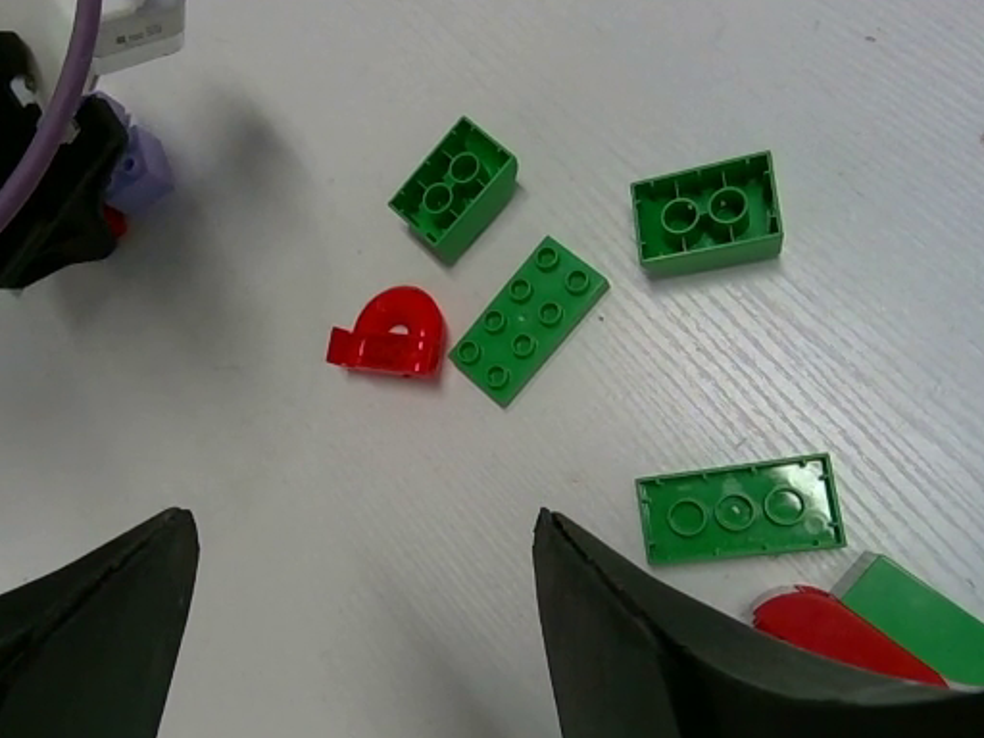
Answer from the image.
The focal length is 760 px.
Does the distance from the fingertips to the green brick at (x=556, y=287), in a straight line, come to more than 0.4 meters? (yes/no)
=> no
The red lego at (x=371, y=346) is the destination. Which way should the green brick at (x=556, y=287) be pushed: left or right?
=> left
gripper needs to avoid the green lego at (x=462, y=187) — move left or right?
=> left
